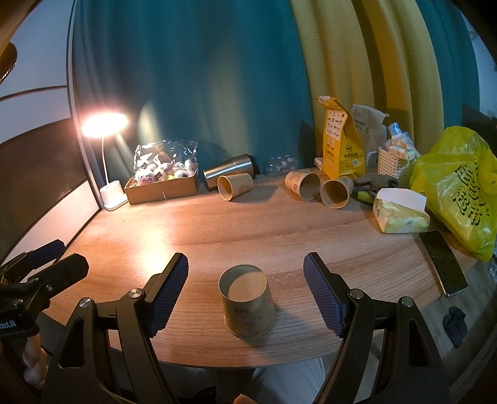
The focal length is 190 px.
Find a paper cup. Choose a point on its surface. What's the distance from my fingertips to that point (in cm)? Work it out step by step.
Where the fingertips would meet: pixel (248, 257), depth ≈ 12.9 cm
Paper cup: pixel (232, 187), depth ≈ 50.1 cm
Forward = object depth − fingertip depth = 50.1 − 12.9 = 37.2 cm
Right of the fingertips ≈ -3.9 cm
Down from the fingertips ≈ -8.1 cm
Total distance = √(forward² + right² + down²) = √(37.2² + (-3.9)² + (-8.1)²) = 38.3 cm
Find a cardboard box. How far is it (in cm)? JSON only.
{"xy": [178, 187], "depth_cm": 56.6}
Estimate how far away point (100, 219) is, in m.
0.514
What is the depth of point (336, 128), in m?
0.466
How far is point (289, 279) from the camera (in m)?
0.280
